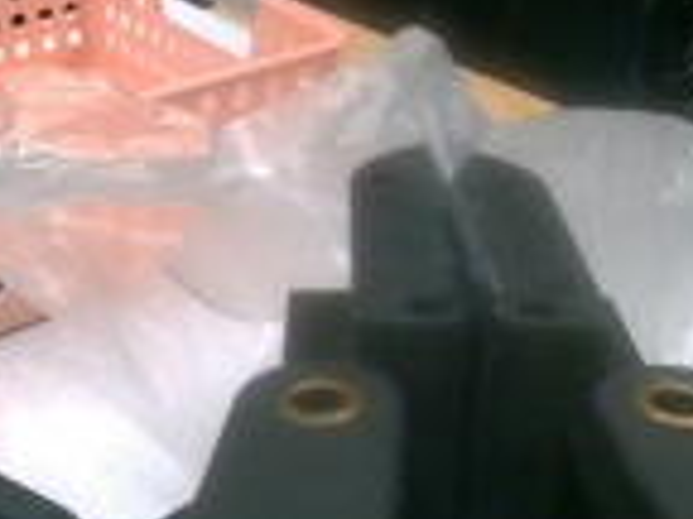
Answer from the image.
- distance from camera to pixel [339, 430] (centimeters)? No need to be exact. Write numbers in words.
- Seven centimetres.
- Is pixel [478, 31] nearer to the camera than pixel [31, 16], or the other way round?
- Pixel [31, 16].
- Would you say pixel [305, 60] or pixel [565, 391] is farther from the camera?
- Pixel [305, 60].
